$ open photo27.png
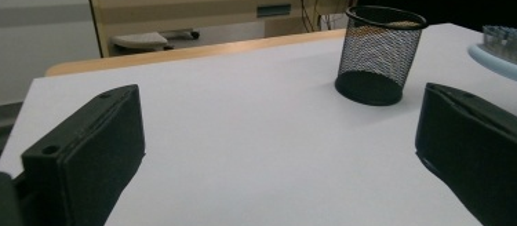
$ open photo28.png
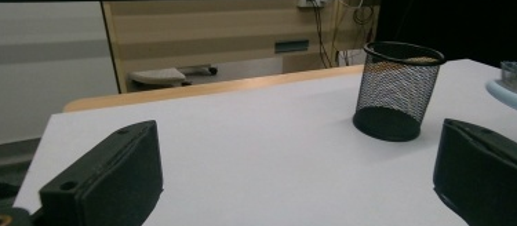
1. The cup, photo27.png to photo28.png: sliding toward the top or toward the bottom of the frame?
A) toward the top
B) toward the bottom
B
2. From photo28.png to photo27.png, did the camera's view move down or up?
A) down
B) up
A
